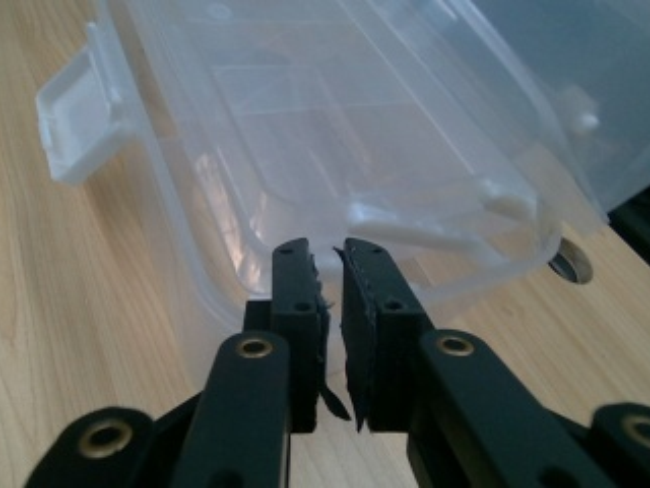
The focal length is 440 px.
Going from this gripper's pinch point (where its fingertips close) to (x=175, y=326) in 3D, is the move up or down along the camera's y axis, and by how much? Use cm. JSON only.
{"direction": "down", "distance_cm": 3.7}

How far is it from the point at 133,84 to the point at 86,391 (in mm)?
148

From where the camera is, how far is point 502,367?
2.70 inches

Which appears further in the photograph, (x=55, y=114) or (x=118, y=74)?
(x=55, y=114)

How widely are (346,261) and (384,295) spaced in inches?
0.85

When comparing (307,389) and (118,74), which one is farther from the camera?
(118,74)

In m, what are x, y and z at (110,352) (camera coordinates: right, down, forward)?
(-0.111, 0.056, 0.218)

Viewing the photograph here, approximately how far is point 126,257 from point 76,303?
3.9 cm

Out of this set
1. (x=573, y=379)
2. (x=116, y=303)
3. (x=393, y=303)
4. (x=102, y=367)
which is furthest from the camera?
(x=573, y=379)

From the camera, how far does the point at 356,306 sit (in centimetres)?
9.1

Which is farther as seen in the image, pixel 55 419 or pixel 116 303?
pixel 116 303

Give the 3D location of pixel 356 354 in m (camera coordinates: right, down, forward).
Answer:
(0.006, 0.022, 0.089)

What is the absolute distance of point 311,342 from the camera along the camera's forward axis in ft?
0.260

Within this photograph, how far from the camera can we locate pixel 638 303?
1.252 ft

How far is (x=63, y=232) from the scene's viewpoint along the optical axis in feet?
0.811

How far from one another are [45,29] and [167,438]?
0.404 metres

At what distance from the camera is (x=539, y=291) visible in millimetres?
351

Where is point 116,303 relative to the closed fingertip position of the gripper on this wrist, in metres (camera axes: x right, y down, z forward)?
(-0.115, 0.024, 0.121)

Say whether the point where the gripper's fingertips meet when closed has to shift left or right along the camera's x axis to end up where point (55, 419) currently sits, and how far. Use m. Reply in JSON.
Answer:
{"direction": "left", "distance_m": 0.125}

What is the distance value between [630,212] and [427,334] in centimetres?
197.9

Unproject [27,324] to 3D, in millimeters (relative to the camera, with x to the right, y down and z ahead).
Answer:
(-152, 41, 212)

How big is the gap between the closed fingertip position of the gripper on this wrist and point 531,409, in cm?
6.1

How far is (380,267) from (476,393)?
0.039 metres

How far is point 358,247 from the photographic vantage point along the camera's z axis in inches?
4.48

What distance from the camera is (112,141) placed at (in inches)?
7.79

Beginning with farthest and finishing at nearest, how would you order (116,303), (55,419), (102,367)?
(116,303), (102,367), (55,419)

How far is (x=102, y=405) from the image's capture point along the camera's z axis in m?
0.204
